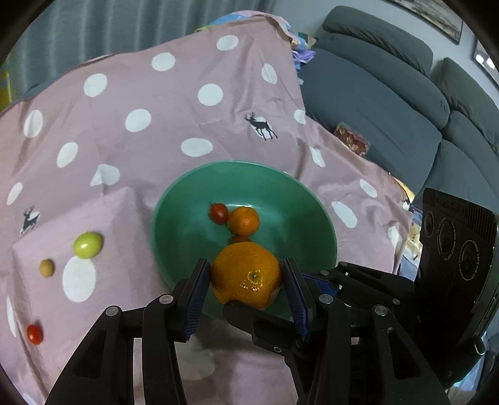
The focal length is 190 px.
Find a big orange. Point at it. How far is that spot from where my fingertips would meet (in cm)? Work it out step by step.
Where the fingertips would meet: pixel (247, 262), depth ≈ 13.1 cm
Big orange: pixel (245, 273), depth ≈ 10.2 cm
Forward = object depth - fingertip depth = 10.2 - 13.1 = -2.9 cm
Right of the fingertips ≈ -0.1 cm
Down from the fingertips ≈ -0.1 cm
Distance = √(forward² + right² + down²) = √((-2.9)² + (-0.1)² + (-0.1)²) = 2.9 cm
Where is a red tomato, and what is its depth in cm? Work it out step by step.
Location: (219, 212)
Opposite edges: (218, 203), (218, 224)
Apparent size = 224 - 203 = 21 px
Real size ≈ 3.0 cm
Depth = focal length · real size / apparent size = 190 · 3.0 / 21 = 27.1 cm
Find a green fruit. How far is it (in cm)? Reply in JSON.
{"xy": [87, 245], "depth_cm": 18.7}
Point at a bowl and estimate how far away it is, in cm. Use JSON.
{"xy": [297, 228], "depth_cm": 27.6}
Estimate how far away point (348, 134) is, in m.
0.505
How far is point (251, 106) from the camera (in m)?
0.473
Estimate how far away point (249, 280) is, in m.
0.100
